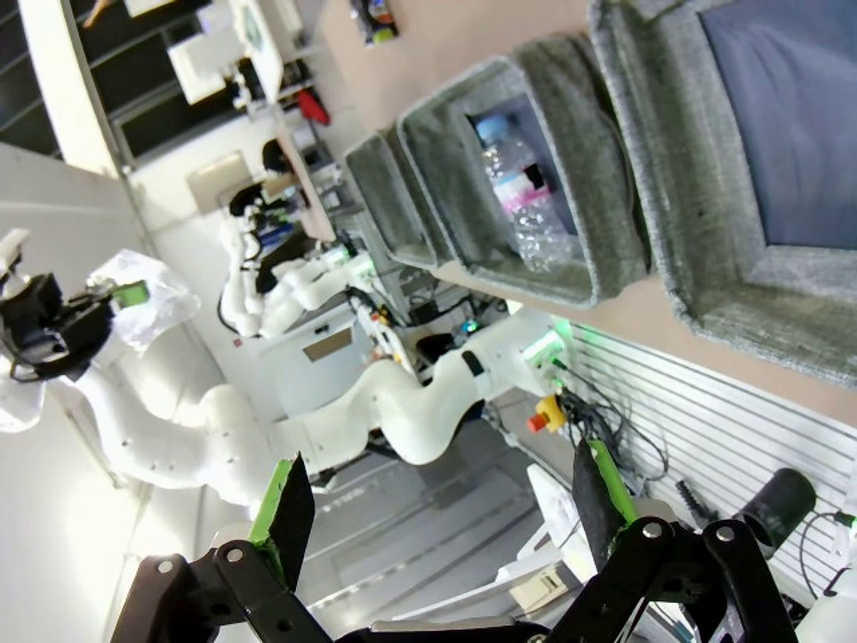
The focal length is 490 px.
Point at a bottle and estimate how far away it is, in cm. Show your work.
Position in the image: (540, 237)
Edges: (488, 118), (554, 270)
Apparent size = sqrt((554 - 488)^2 + (270 - 118)^2) = 166 px
Physical size: about 17.5 cm
Depth = focal length * physical size / apparent size = 490 * 17.5 / 166 = 51.7 cm
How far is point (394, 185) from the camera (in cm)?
92.3
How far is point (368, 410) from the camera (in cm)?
90.6
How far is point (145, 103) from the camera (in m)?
4.634
